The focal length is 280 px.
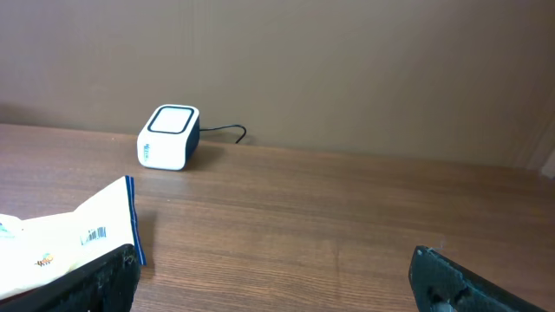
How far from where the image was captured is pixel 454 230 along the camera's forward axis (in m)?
0.403

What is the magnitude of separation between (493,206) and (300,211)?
33.2 cm

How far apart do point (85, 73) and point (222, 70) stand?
1.011 ft

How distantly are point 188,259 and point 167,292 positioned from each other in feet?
0.149

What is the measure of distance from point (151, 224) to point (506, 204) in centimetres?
56.6

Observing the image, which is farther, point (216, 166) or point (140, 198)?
point (216, 166)

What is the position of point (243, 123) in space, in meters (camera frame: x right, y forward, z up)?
(-0.070, 0.628, 0.070)

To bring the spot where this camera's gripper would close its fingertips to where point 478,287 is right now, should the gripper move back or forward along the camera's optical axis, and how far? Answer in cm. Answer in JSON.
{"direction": "back", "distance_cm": 2.9}

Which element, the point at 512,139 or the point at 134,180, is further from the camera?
the point at 512,139

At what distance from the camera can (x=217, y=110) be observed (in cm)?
62.1

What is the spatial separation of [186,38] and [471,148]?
64.1cm

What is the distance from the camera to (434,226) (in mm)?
410

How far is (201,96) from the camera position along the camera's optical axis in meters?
0.610

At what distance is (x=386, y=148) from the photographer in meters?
0.621

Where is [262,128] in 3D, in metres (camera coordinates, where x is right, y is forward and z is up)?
(-0.028, 0.629, 0.059)

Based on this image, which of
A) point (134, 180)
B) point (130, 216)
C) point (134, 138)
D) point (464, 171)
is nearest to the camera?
point (130, 216)

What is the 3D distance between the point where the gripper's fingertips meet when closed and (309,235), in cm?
29.6

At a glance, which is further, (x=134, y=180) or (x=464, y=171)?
(x=464, y=171)

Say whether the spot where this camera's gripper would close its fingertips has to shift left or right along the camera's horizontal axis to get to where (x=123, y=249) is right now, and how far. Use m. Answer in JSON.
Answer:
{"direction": "left", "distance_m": 0.046}

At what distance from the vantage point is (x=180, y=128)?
20.22 inches

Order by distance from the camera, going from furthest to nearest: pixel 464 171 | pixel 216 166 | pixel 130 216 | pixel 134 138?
pixel 134 138, pixel 464 171, pixel 216 166, pixel 130 216

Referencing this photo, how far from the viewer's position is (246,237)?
1.204 feet

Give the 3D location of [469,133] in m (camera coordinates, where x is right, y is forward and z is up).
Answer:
(0.410, 0.588, 0.045)

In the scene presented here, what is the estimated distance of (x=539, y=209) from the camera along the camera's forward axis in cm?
46.8

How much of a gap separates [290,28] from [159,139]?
0.318 metres

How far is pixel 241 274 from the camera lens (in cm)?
31.3

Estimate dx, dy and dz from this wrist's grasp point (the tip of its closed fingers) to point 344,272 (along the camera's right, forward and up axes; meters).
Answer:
(0.081, 0.229, -0.101)
